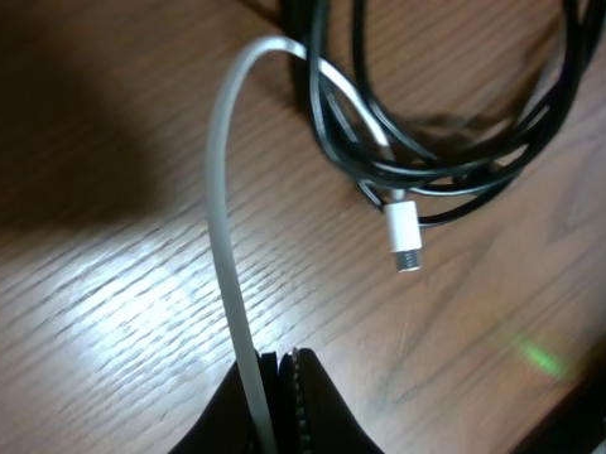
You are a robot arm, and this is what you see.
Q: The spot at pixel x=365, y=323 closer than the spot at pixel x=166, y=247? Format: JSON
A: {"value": false}
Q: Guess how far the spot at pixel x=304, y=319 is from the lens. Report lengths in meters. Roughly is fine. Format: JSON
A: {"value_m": 0.16}
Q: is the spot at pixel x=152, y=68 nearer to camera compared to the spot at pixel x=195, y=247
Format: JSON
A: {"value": true}
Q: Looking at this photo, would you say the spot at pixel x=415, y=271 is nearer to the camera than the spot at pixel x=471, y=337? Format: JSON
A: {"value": true}
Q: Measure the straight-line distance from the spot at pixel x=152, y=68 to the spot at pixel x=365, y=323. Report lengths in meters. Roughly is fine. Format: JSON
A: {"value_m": 0.13}
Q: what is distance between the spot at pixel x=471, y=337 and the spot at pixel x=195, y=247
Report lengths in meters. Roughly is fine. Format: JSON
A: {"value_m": 0.17}
